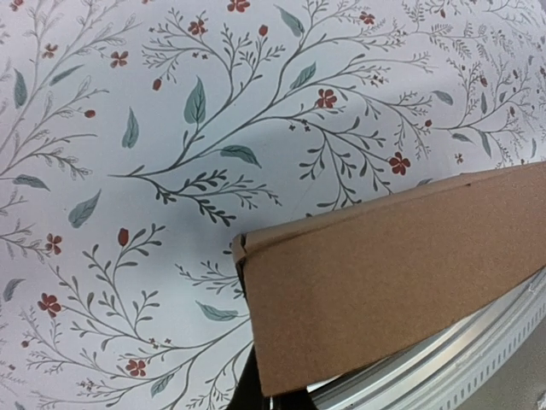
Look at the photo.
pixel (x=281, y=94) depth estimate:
0.186 meters.
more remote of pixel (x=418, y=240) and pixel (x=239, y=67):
Pixel (x=239, y=67).
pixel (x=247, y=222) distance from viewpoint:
0.183 meters.
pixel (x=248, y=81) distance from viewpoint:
0.182 meters.
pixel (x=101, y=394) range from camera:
0.164 meters.
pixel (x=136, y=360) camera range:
0.170 meters.
